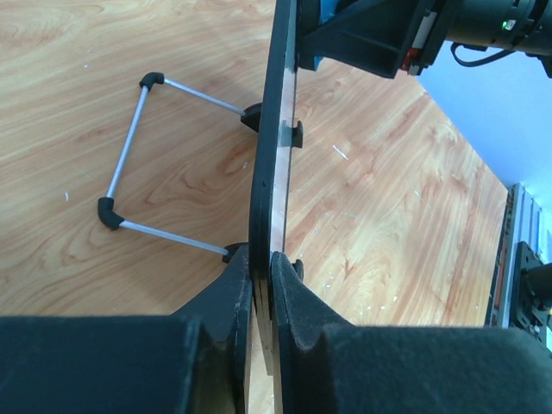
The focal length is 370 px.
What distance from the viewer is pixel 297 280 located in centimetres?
10.7

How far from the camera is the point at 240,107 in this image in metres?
0.400

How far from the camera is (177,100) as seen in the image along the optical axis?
35.3 cm

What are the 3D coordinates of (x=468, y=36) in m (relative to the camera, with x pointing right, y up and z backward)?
(0.137, 0.121, -0.269)

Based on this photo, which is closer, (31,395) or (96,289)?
(31,395)

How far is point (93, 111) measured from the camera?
0.296m

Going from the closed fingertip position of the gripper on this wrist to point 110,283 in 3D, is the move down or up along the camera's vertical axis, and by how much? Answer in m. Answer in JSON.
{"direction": "down", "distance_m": 0.031}

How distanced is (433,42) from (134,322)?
0.294 m

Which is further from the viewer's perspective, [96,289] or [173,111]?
[173,111]

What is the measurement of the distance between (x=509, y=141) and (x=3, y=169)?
2.937 ft

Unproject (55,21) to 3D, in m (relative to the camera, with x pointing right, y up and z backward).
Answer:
(-0.189, 0.158, -0.311)

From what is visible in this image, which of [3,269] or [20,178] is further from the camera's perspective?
[20,178]

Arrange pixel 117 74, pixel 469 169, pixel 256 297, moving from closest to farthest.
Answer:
pixel 256 297 < pixel 117 74 < pixel 469 169

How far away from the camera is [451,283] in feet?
1.598

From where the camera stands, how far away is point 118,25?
13.85 inches

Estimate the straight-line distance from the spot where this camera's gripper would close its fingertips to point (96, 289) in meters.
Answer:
0.148

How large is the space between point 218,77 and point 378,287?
0.931ft

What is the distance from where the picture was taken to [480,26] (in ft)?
0.853

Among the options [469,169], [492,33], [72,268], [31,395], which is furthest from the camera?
[469,169]

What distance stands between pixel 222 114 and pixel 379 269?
0.239 metres

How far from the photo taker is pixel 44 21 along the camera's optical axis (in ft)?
1.000

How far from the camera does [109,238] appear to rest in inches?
10.19

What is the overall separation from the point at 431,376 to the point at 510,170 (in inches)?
37.71

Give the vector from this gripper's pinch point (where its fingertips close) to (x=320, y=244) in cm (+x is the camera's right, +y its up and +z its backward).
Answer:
(5.0, -1.8, -23.0)

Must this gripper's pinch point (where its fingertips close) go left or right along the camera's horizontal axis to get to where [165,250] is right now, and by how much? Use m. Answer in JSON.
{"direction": "left", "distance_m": 0.079}

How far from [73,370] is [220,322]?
4.7 cm

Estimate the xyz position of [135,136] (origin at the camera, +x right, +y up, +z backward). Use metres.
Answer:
(-0.118, 0.059, -0.309)
